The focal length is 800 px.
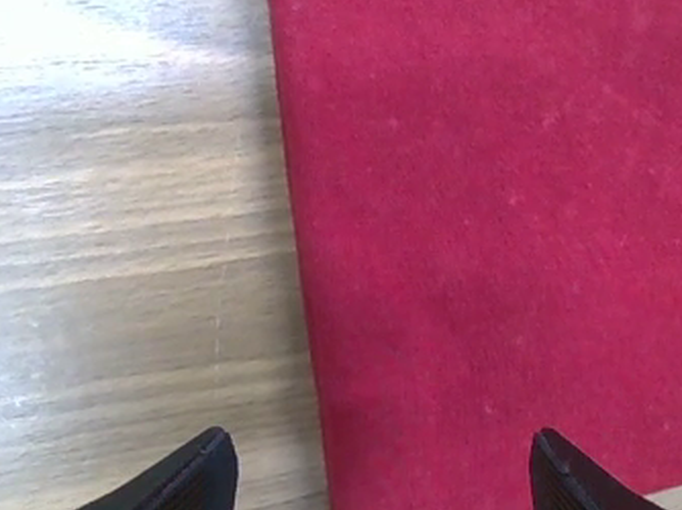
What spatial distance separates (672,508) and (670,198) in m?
0.09

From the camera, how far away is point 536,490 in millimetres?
136

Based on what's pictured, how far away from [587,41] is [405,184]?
2.06 inches

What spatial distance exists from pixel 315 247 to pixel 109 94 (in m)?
0.05

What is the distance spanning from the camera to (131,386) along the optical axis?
18.4 centimetres

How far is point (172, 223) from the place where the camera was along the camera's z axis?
0.18m

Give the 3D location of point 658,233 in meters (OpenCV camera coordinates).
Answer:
(0.078, -0.005, 0.192)

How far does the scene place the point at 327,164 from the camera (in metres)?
0.17

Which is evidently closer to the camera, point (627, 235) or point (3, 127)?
point (3, 127)

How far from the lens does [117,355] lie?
0.18m

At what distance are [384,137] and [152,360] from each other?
0.07 meters

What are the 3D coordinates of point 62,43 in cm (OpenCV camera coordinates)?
(-5.5, -4.2, 17.0)

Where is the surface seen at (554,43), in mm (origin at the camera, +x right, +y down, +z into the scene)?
(48, -47, 180)

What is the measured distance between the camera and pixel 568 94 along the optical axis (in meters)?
0.18

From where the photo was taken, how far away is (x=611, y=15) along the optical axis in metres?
0.18

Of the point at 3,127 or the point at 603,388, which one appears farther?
the point at 603,388

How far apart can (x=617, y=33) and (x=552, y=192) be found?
38 mm

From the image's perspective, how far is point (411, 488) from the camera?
188 mm

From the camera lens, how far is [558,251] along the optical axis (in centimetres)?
18.8

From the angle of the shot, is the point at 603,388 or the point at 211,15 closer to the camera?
the point at 211,15
